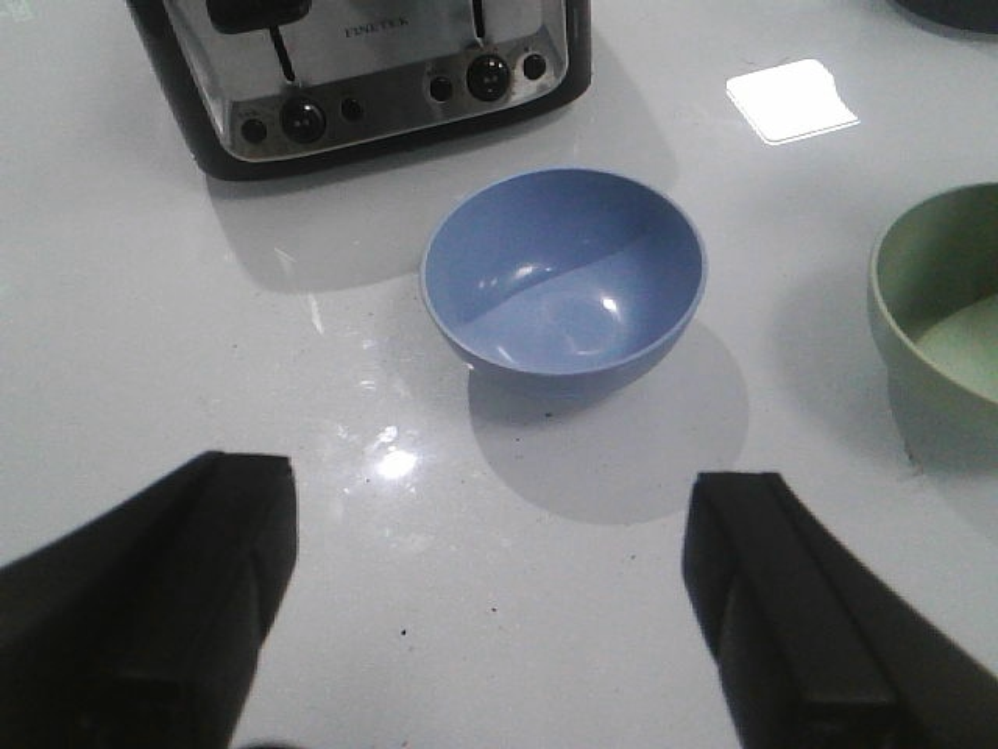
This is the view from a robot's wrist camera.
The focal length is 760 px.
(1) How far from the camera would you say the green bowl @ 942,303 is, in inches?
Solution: 14.9 inches.
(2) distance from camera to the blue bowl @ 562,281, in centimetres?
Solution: 42.1 centimetres.
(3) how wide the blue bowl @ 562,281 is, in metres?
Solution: 0.133 metres.
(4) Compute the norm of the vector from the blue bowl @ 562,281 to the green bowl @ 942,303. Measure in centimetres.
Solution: 18.8 centimetres.
